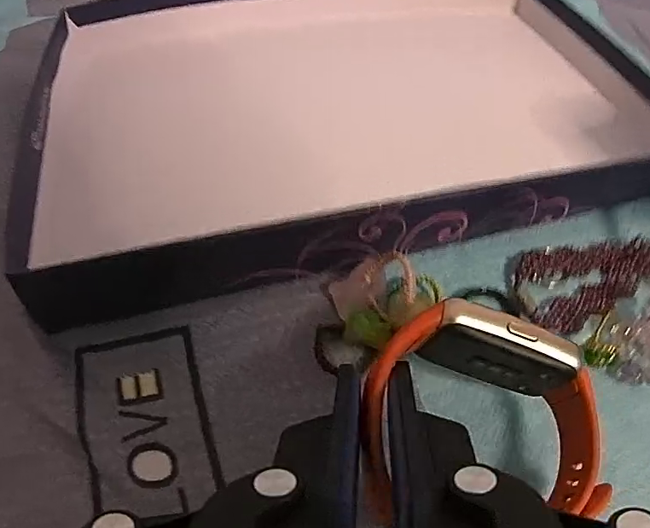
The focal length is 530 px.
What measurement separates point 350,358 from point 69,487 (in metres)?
0.094

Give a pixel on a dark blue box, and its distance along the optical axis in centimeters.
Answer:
(535, 200), 17.9 centimeters

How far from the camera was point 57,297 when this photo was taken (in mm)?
145

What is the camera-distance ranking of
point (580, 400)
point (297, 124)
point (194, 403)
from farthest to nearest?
point (297, 124) > point (194, 403) > point (580, 400)

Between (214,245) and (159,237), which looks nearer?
(214,245)

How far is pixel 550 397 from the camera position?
131 millimetres

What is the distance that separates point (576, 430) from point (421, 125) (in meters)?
0.151

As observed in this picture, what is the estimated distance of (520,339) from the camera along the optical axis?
123 mm

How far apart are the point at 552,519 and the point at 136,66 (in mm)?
265

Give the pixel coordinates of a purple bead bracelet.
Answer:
[585, 265]

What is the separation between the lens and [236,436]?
143 mm

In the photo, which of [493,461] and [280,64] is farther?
[280,64]

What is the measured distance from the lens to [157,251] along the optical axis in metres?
0.144

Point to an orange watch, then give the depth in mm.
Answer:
(500, 356), 126 mm

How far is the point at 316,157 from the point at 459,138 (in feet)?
0.218

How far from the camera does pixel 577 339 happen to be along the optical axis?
0.542ft

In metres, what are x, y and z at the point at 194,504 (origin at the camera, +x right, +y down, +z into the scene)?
(-0.037, 0.065, 0.129)

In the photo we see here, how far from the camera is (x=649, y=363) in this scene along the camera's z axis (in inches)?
6.28

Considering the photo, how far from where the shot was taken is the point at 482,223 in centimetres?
18.1

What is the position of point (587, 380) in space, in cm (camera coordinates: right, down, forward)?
(6.9, 3.1, 12.4)
